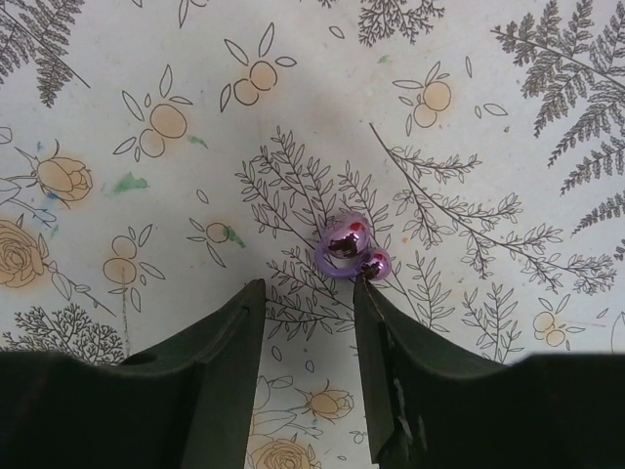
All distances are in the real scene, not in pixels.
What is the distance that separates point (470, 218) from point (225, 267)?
0.10 m

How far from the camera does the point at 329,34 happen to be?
0.13m

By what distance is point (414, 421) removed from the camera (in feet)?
0.20

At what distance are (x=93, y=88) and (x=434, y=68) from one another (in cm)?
11.7

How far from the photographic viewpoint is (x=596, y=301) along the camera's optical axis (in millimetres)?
160

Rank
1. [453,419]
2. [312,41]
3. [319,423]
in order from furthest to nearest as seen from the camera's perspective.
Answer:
[319,423] > [312,41] > [453,419]

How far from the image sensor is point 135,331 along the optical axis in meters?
0.16

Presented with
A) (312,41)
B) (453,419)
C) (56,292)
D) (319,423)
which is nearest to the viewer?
(453,419)

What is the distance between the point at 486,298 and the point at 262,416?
11.1cm

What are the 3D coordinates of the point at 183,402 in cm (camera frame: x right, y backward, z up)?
(-1.9, -5.6, -2.4)

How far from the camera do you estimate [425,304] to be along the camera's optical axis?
0.16 meters

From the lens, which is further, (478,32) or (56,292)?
(56,292)

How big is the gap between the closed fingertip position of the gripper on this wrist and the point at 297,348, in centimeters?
3.0

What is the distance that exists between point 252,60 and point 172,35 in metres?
0.03

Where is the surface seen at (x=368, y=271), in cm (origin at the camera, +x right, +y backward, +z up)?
(2.1, -14.7, -1.2)

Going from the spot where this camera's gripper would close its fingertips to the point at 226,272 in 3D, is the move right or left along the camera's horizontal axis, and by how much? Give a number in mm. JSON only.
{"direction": "left", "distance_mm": 33}

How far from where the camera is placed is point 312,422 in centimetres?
17.3

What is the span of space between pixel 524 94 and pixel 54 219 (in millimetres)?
178

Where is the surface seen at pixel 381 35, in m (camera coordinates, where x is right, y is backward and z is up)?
(0.023, -0.128, 0.068)

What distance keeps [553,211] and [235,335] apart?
0.13 m

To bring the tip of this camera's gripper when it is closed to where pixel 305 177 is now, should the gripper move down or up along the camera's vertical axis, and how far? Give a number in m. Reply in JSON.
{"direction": "up", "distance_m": 0.042}

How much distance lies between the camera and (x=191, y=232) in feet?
0.48

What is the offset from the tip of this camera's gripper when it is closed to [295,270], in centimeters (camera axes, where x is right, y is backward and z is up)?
(-0.5, -0.2, 0.7)

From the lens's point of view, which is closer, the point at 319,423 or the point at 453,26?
the point at 453,26

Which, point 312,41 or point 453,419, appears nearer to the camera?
point 453,419

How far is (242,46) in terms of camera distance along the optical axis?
128 mm

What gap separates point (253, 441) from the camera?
6.91 inches
